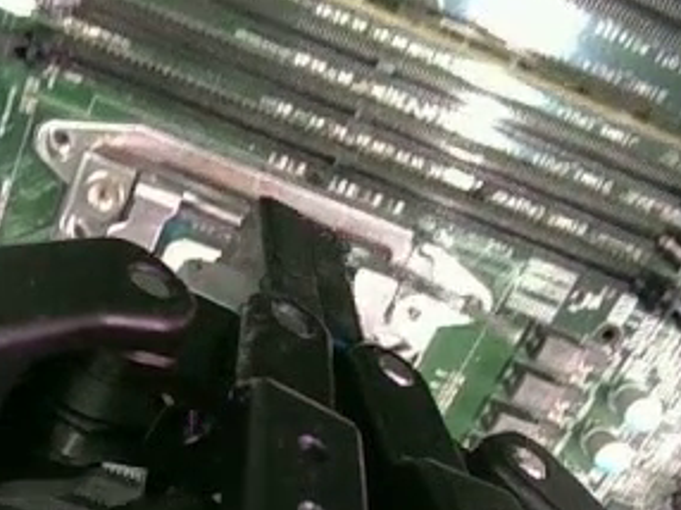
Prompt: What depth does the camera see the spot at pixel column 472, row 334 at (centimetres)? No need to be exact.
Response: 22 cm

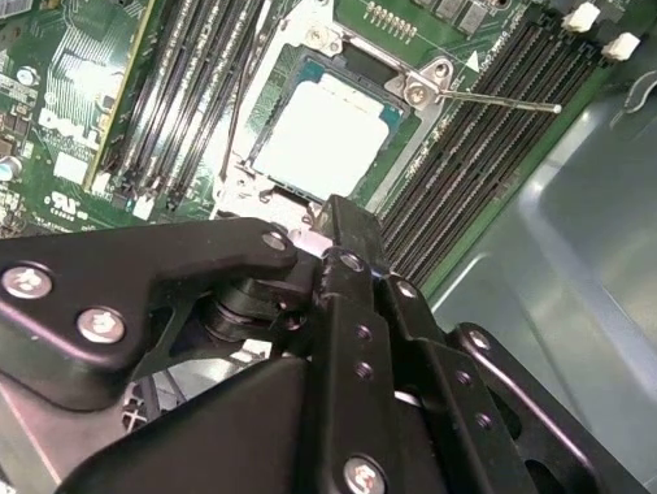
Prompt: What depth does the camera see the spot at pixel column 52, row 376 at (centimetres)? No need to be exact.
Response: 7 cm

